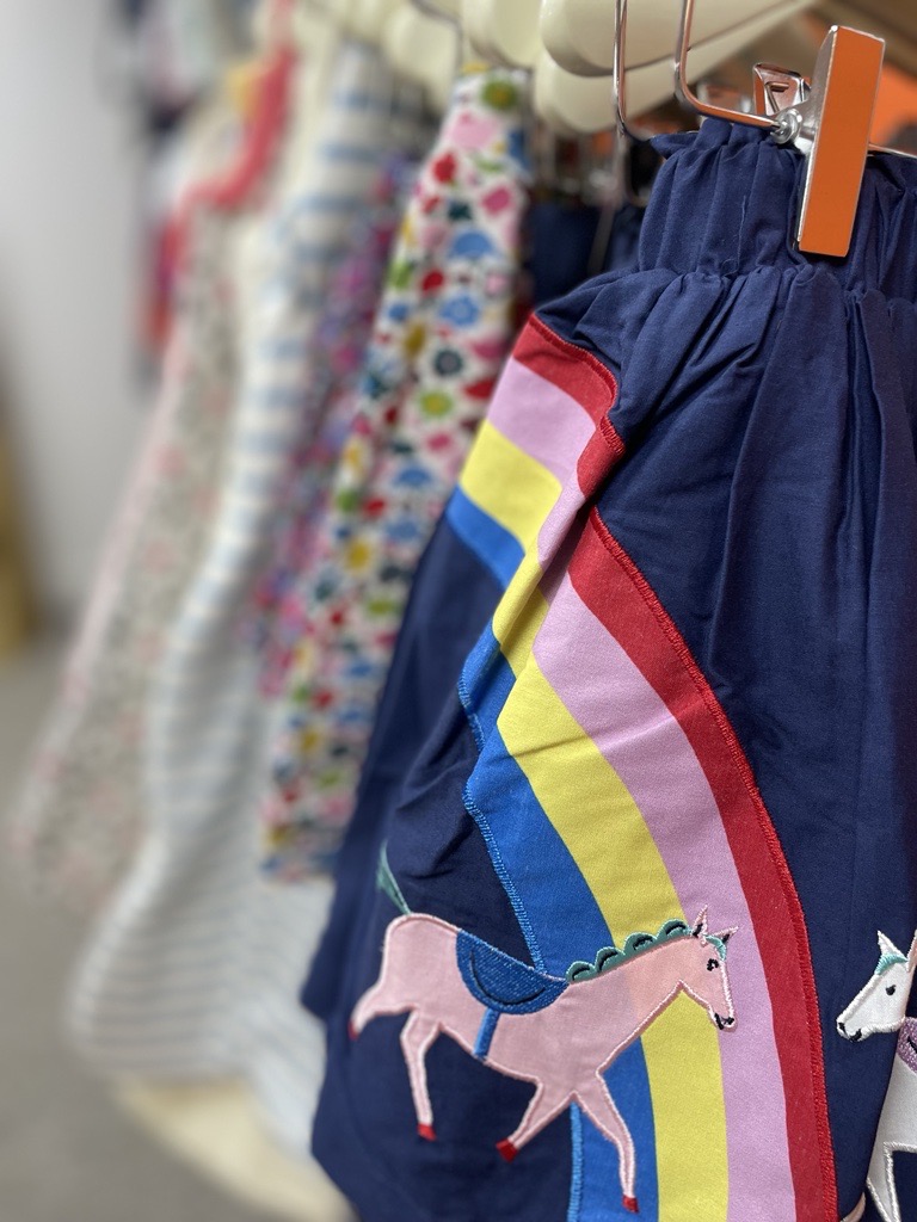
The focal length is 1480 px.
the pink horse appliqué at x=548, y=1024 depth (from camera): 458 millimetres
the hanging garment at x=207, y=713/the floral print dress at x=397, y=461 farther from lens: the hanging garment
point x=909, y=235 observed depth: 443 millimetres
point x=611, y=883 observed depth: 444 millimetres
line length the pink horse appliqué at x=548, y=1024 to the hanging garment at x=207, y=713: 389 millimetres
camera-to-point x=892, y=951 distance: 415 millimetres
